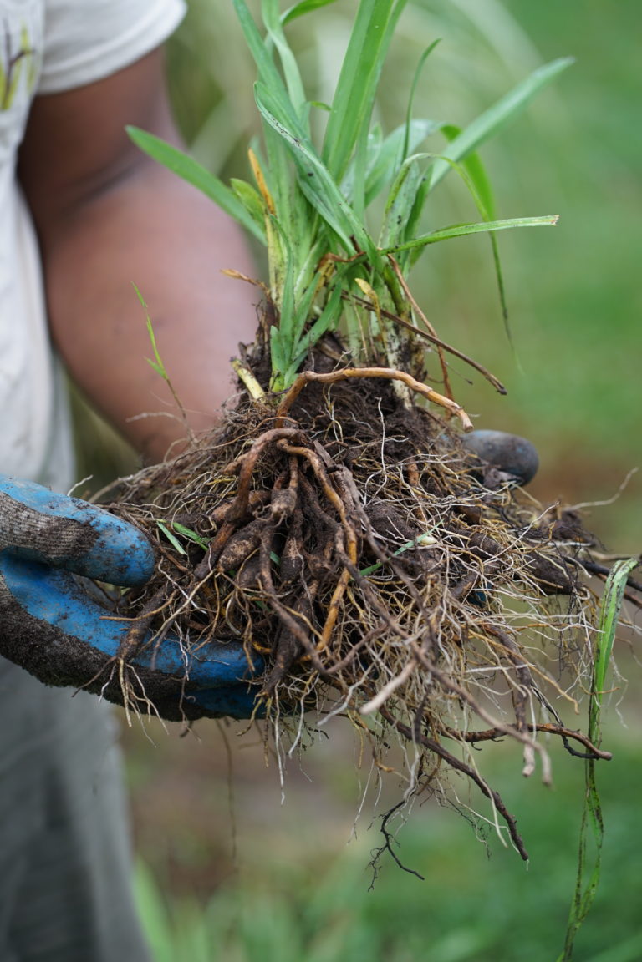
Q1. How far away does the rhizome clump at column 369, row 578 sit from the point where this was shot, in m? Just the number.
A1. 0.606

